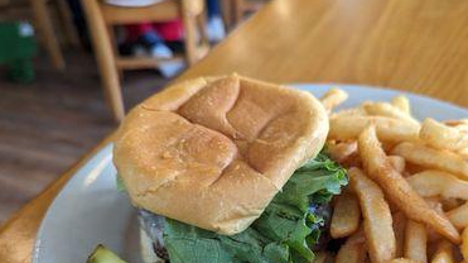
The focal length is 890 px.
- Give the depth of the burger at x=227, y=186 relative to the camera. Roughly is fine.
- 42cm
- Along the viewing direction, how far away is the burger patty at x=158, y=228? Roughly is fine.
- 45cm
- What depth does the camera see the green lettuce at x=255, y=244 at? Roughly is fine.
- 44cm
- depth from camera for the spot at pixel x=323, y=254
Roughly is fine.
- 46cm
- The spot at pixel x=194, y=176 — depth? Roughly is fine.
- 43cm
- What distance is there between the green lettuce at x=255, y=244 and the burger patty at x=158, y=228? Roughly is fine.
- 5cm
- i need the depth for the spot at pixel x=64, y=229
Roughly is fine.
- 46cm
